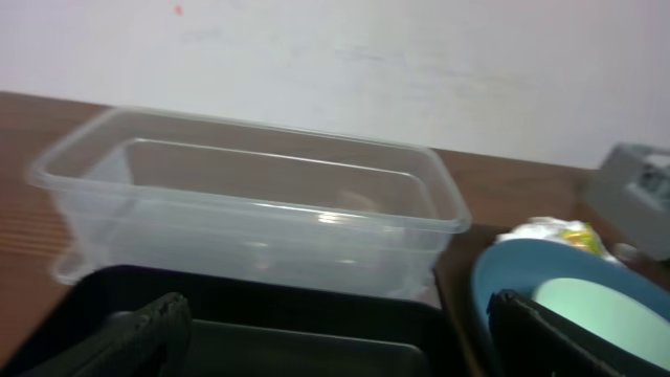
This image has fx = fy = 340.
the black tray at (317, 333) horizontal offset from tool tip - left: 0.6 in
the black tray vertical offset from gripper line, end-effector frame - down: 5.9 in
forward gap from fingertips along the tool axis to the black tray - 4.7 in
